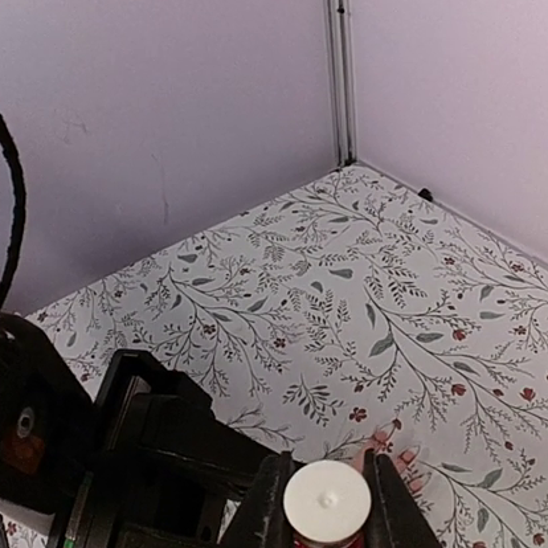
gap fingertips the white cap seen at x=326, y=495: 2.9 centimetres.
